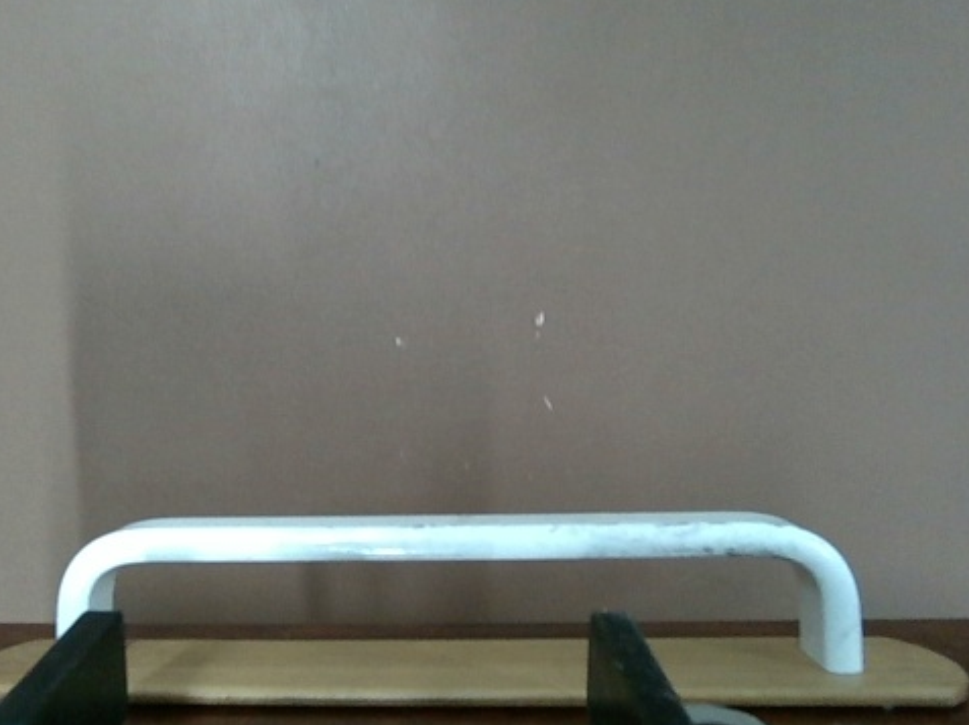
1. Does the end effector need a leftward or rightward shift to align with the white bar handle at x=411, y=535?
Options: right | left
right
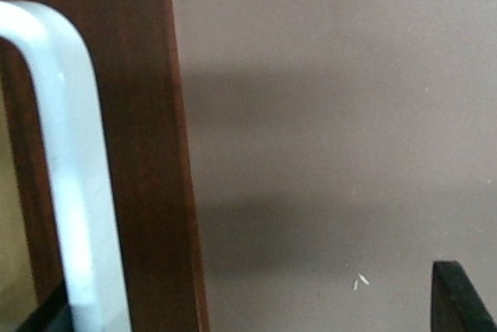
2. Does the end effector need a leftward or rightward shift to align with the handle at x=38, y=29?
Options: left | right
left
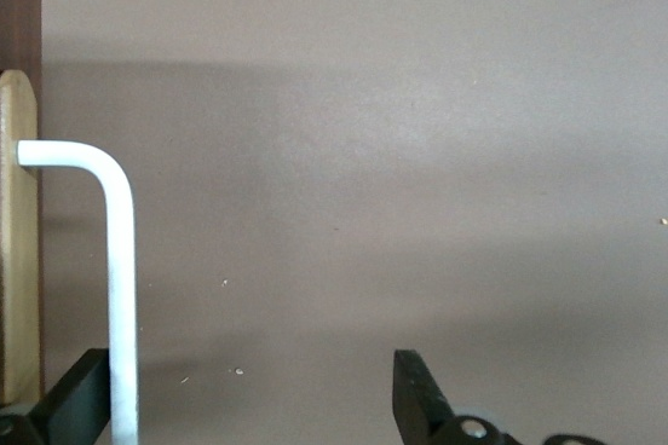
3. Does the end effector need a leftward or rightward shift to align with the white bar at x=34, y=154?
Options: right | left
left
